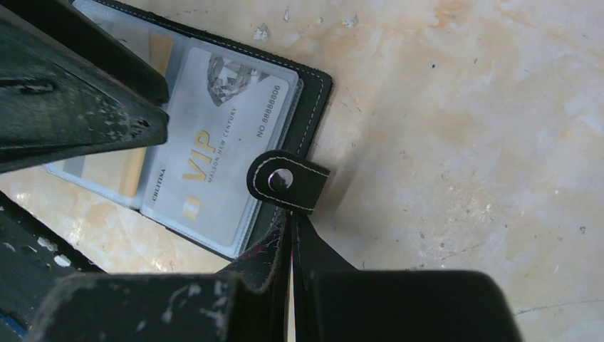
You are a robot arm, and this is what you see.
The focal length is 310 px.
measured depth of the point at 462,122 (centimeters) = 13
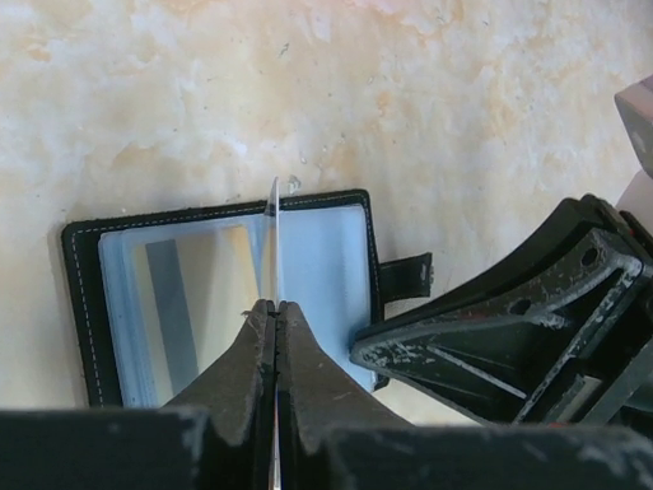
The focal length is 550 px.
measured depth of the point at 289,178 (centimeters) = 26
